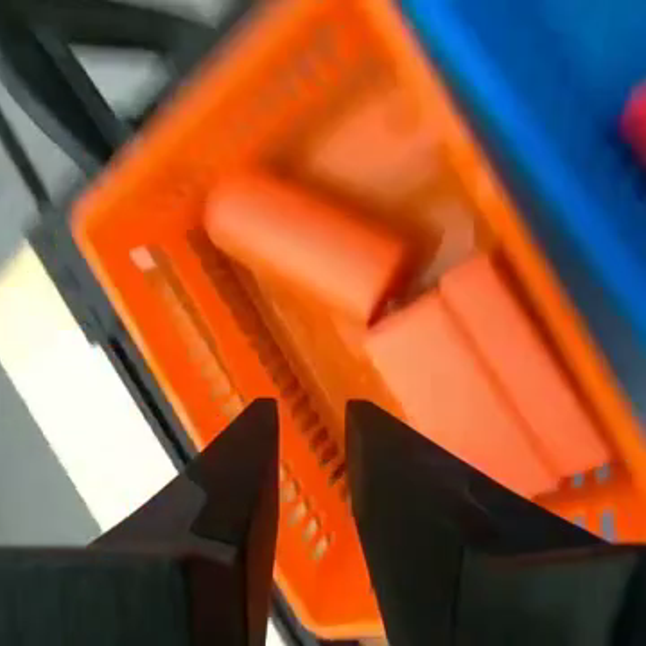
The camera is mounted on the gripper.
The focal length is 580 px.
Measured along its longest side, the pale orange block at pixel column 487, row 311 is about 6 cm.
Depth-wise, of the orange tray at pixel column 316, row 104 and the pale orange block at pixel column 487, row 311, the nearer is the pale orange block.
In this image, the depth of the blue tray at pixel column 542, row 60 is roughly 14 cm.
